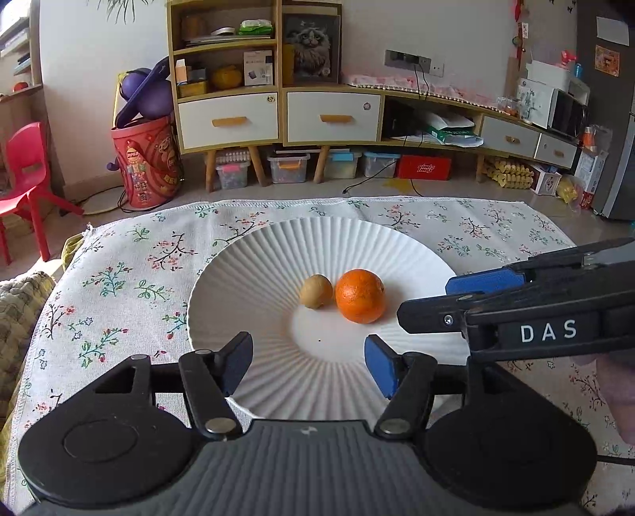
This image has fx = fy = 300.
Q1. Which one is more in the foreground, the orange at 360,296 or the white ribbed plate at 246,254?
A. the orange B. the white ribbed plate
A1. A.

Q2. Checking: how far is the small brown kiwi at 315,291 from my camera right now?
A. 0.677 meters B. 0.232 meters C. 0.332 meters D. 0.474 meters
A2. B.

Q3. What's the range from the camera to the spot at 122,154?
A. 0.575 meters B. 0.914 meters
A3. B.

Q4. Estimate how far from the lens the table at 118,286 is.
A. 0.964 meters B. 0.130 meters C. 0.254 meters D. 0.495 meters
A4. C.

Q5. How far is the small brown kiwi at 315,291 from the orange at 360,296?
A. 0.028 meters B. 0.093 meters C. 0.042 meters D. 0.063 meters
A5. C.

